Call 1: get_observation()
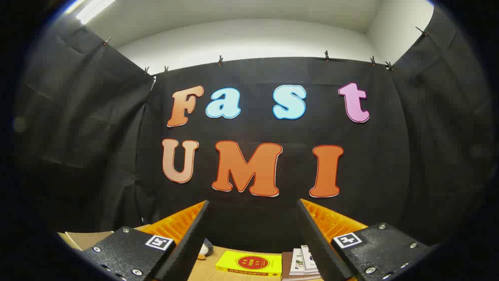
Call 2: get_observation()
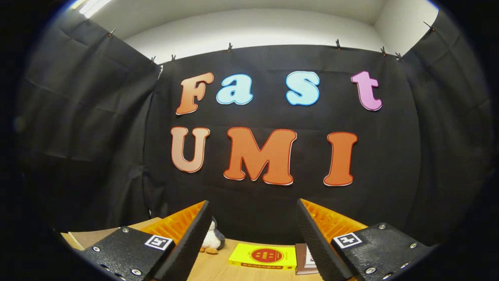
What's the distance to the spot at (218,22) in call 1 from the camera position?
168.9cm

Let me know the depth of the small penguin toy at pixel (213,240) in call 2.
55.5cm

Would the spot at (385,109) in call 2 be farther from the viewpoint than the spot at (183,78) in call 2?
no

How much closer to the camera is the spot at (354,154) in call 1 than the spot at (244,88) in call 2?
18.6cm

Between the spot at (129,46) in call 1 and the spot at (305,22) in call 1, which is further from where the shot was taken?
the spot at (129,46) in call 1

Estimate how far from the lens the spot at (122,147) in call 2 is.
89.9cm

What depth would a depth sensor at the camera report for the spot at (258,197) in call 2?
80.4cm

